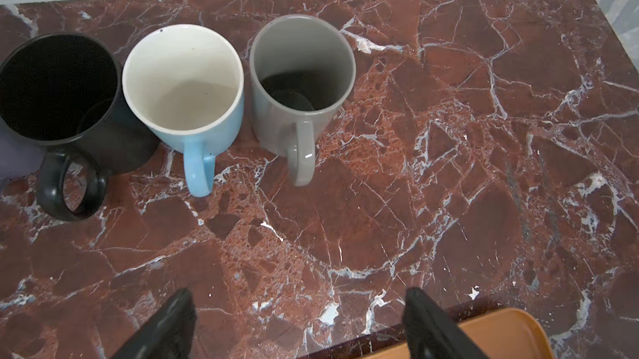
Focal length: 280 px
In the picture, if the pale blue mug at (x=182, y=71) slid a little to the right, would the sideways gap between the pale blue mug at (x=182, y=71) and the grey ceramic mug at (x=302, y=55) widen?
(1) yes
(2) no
2
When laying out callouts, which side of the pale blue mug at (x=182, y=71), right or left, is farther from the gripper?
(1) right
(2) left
2
